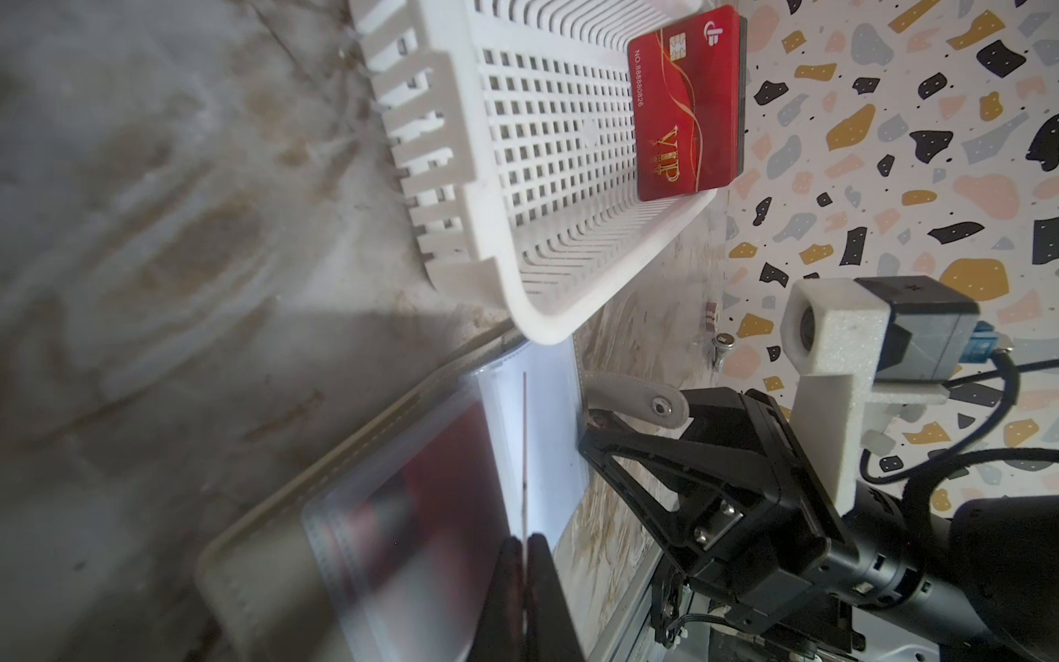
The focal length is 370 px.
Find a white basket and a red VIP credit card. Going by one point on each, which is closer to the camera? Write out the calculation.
White basket: at (498, 79), depth ≈ 13.3 cm
Red VIP credit card: at (685, 60), depth ≈ 21.4 cm
Compare the depths: 13.3 < 21.4
Answer: white basket
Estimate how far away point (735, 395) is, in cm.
20.3
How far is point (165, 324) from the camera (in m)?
0.069
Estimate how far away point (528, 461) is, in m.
0.159
